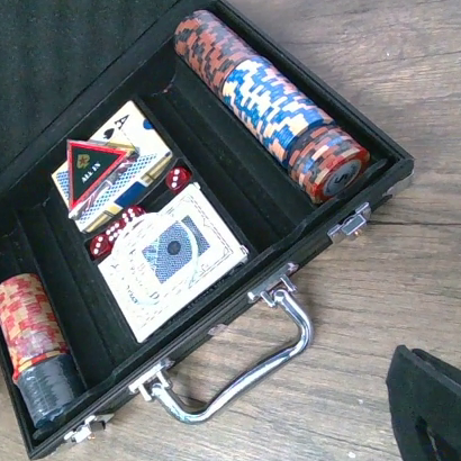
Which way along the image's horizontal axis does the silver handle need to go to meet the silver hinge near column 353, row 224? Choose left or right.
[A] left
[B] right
B
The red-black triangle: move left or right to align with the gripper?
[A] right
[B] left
A
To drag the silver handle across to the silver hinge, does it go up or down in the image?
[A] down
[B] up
B
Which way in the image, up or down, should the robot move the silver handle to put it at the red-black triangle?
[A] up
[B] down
A
